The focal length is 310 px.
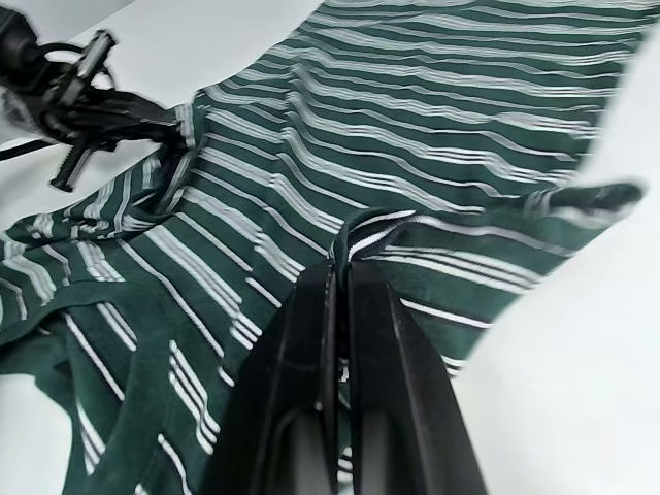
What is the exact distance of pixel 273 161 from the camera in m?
0.23

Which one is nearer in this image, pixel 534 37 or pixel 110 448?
pixel 110 448

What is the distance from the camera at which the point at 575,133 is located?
0.18m

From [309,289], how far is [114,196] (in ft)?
0.87

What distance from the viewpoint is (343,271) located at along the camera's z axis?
90 mm

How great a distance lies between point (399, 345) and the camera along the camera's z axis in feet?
0.20

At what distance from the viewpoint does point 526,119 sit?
0.20m

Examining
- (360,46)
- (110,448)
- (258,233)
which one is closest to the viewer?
(110,448)

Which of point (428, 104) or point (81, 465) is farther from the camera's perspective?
point (428, 104)

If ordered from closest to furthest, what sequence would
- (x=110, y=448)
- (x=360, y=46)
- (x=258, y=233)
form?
(x=110, y=448), (x=258, y=233), (x=360, y=46)

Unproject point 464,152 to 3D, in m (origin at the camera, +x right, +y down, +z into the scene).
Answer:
(0.081, -0.068, 0.193)

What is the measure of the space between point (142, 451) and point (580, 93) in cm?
31.9

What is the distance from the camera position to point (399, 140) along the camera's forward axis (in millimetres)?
214

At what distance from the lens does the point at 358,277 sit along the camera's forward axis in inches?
3.14

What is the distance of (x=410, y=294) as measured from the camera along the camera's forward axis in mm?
126

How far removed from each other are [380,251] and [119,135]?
24.0cm

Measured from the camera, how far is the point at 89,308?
199 mm

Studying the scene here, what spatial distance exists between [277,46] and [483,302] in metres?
0.36

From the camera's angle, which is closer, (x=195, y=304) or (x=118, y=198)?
(x=195, y=304)

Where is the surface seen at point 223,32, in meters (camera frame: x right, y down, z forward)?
(-0.149, -0.315, 0.428)

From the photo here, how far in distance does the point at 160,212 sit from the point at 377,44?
0.25 metres

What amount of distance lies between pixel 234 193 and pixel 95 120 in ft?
0.36

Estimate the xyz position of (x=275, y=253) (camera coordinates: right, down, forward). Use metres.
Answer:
(-0.034, -0.006, 0.189)
